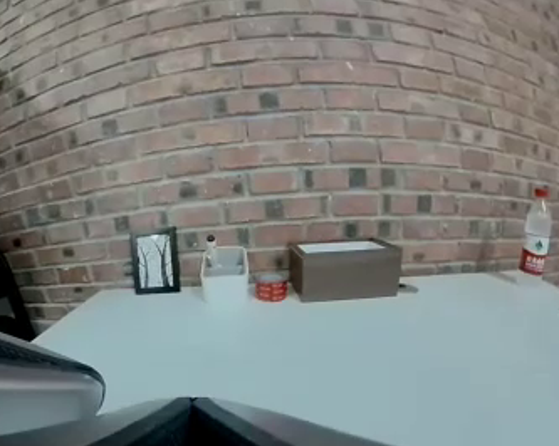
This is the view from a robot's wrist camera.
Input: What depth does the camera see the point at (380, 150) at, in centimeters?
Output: approximately 59.3 cm
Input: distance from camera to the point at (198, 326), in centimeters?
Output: approximately 38.0 cm
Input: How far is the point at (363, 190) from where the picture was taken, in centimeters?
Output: approximately 59.8 cm
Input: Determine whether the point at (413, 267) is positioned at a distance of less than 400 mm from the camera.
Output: no
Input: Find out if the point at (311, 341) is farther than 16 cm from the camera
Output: yes
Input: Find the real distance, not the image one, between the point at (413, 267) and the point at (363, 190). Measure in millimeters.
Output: approximately 236 mm
